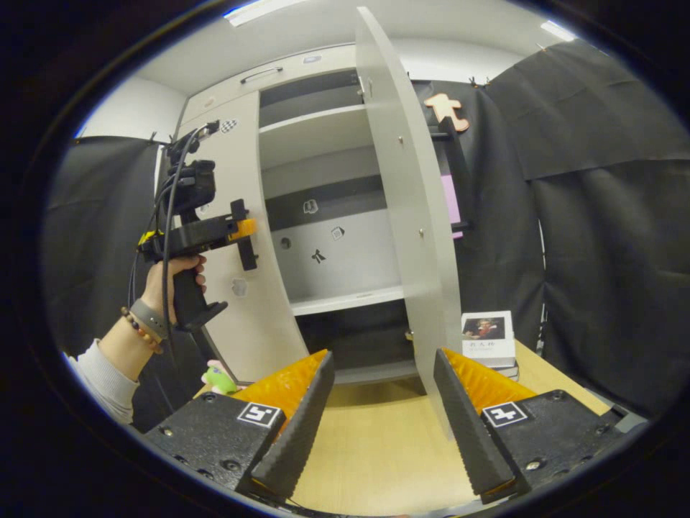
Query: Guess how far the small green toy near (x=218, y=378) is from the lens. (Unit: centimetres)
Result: 62.8 cm.
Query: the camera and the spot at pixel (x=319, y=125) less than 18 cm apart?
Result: Nope.
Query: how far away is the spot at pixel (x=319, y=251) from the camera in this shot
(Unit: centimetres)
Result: 67.1 cm.
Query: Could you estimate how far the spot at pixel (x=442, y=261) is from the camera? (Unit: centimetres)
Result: 16.1 cm.
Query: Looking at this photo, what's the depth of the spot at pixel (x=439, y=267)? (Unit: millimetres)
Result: 163 mm.
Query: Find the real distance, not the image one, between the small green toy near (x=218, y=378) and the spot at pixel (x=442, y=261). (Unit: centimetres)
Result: 85.4 cm.
